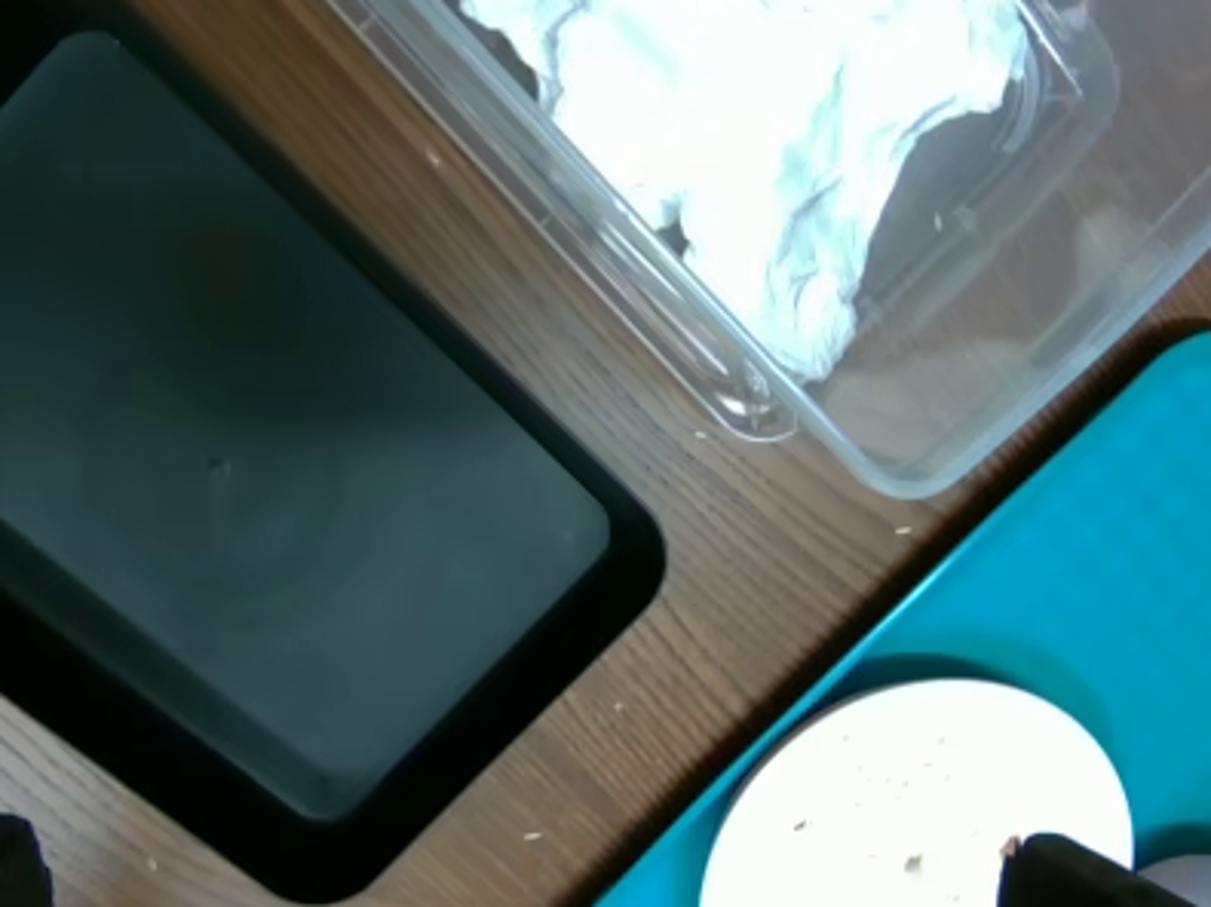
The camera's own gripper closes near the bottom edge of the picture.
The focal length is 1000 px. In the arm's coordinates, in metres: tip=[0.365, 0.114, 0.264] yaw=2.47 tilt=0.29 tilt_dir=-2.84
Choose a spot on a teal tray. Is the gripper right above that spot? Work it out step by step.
Teal tray: at (1209, 589)
Spot straight below the gripper: (405, 452)
Error right in the picture ≈ 0.334 m
Error up in the picture ≈ -0.062 m
Picture right, in the arm's axes = (cos(yaw), sin(yaw)) = (cos(2.47), sin(2.47)) = (-0.783, 0.622)
Picture up, in the arm's axes = (-sin(yaw), cos(yaw)) = (-0.622, -0.783)
Move = error right × picture right + error up × picture up = 0.334 × (-0.783, 0.622) + (-0.062) × (-0.622, -0.783) = (-0.223, 0.256) m
Goal = tip + move = (0.365, 0.114) + (-0.223, 0.256) = (0.142, 0.370) m
Distance to move = √((-0.223)² + 0.256²) = 0.340 m
Lined up (within 0.02 m)? 0.340 ≥ 0.02, so no
